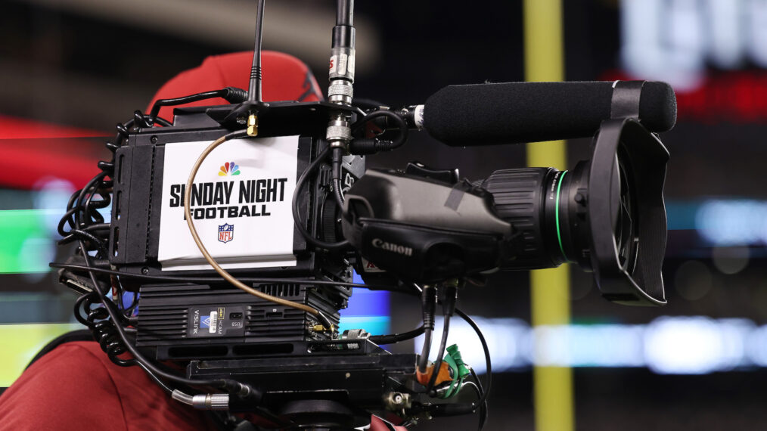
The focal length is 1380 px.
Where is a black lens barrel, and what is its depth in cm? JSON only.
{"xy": [543, 215], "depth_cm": 118.6}
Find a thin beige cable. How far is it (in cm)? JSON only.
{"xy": [212, 259], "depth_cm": 123.9}
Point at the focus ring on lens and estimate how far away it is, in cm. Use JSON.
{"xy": [523, 213], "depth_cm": 118.5}
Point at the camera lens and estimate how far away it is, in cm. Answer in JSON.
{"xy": [593, 214], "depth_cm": 112.0}
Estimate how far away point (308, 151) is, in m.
1.251
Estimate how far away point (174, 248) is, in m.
1.269
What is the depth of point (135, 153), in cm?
130.2
